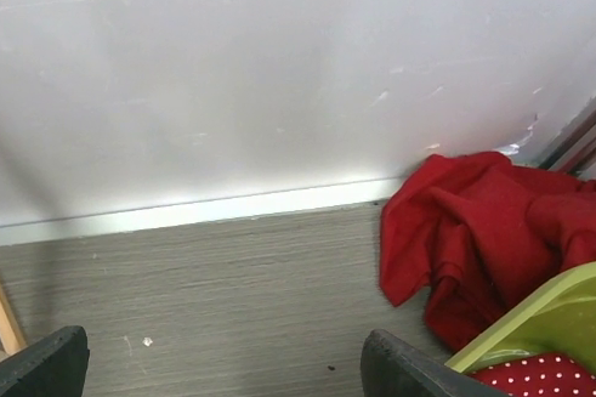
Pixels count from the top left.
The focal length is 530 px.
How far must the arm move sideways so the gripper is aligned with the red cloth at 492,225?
21.2 centimeters to the right
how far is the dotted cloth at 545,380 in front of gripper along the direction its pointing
Approx. 10.4 centimeters
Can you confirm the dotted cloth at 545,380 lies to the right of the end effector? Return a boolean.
True
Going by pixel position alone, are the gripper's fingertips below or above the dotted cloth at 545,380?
Above
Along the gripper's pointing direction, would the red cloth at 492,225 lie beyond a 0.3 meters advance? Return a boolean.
False
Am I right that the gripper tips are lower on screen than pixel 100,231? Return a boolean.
True
